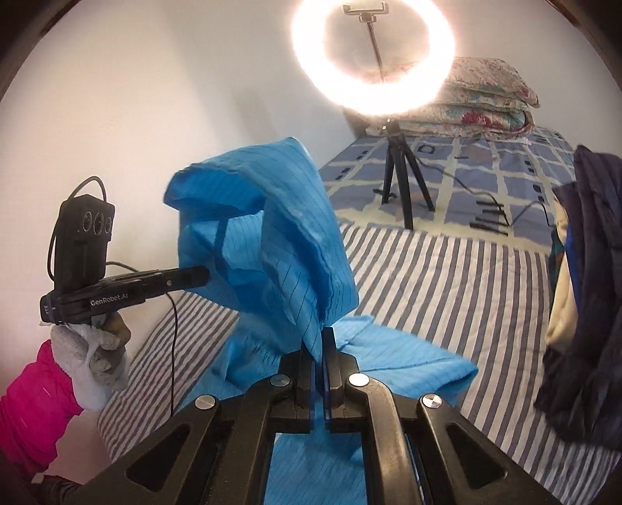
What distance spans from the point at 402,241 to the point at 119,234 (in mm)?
593

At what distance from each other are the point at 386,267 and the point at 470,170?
17.22 inches

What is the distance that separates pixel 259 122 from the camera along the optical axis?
23.98 inches

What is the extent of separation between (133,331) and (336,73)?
2.428ft

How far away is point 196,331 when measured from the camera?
1.434ft

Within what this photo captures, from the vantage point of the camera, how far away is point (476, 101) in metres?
0.524

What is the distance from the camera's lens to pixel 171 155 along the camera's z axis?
45.5 centimetres

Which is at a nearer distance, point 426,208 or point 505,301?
point 505,301

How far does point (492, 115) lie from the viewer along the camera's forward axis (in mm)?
532

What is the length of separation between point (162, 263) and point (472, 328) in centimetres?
62.8

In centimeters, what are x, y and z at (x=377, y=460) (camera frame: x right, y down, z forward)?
(1.7, 4.9, 4.5)

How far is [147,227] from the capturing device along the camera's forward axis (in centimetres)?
45.9

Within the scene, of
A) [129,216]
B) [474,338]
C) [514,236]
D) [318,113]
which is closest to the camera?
[474,338]

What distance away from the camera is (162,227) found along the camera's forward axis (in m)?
0.488

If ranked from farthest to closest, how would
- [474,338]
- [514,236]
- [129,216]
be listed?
[129,216]
[514,236]
[474,338]

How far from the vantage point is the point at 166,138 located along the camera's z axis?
43.0cm

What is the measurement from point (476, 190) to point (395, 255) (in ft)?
0.988

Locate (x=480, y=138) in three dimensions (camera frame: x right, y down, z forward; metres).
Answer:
(0.622, -0.473, 0.626)

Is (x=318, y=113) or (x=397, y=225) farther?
(x=318, y=113)

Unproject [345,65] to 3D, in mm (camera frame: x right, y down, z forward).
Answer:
(73, -424, 370)

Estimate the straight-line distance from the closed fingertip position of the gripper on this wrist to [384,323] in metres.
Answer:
0.214

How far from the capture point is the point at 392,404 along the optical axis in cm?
6.5

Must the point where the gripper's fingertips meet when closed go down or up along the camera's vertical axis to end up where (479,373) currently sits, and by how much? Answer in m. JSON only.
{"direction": "down", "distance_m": 0.085}

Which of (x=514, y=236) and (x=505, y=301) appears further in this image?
(x=514, y=236)

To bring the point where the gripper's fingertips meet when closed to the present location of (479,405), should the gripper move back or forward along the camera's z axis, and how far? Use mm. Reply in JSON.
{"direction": "forward", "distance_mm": 54}

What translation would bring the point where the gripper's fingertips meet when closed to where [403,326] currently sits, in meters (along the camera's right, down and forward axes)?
(0.122, 0.041, 0.169)

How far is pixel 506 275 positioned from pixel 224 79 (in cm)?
76.2
